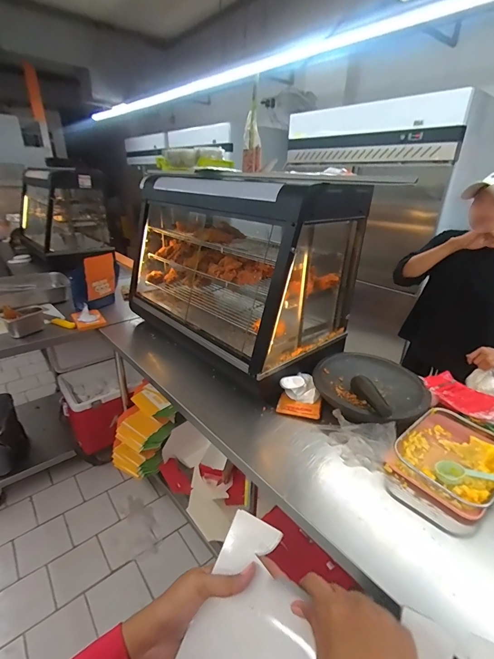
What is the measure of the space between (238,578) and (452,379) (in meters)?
0.955

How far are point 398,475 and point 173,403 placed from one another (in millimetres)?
942

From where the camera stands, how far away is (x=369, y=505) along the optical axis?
70.5 cm

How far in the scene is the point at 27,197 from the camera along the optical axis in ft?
7.259

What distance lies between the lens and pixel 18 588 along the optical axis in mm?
1200

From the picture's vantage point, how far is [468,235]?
101.1 centimetres

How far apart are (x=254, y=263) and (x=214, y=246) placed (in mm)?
169

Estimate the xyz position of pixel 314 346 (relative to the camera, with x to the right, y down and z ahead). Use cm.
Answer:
(22.4, 5.7, 107.9)

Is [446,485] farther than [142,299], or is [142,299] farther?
[142,299]

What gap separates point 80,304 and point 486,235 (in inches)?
63.78

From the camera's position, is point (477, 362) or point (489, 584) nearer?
point (489, 584)

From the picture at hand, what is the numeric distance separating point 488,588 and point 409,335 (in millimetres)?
910

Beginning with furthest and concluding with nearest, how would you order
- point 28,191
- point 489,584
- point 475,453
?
point 28,191, point 475,453, point 489,584

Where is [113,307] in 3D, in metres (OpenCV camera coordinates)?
(-0.674, -0.109, 1.643)

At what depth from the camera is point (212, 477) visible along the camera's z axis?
3.965ft

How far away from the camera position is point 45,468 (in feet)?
4.943

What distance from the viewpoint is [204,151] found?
130.4 cm

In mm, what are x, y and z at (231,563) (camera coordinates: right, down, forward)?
(-17, 254, 353)

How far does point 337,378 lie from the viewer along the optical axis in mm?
1049

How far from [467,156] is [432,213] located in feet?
1.398

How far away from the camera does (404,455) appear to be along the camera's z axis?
80.3cm

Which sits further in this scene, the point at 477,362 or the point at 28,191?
the point at 28,191

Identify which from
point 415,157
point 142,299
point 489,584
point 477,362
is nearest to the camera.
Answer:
point 489,584
